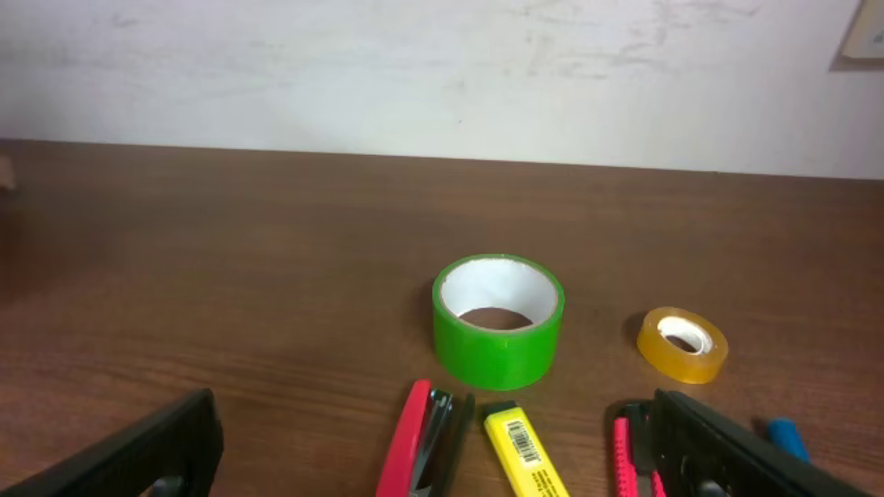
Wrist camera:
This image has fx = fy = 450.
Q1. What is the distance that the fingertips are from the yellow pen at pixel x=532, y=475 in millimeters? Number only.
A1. 168

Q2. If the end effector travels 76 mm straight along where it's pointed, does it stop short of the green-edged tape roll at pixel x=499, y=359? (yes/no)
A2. yes

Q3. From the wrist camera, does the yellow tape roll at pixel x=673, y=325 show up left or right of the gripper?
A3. right

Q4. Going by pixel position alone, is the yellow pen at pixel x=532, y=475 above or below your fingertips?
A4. below

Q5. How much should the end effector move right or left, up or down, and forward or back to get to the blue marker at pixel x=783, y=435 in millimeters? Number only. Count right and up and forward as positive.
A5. [195, -131, 114]

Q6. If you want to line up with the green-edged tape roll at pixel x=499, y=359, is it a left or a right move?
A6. right

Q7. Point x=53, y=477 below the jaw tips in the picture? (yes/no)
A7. yes

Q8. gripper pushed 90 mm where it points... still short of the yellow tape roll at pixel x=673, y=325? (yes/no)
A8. yes

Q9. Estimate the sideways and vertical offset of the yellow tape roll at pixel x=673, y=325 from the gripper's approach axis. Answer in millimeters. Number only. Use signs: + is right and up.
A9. [170, -115]

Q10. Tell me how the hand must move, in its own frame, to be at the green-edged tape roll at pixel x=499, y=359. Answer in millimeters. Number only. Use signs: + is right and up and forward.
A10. [37, -109, 154]

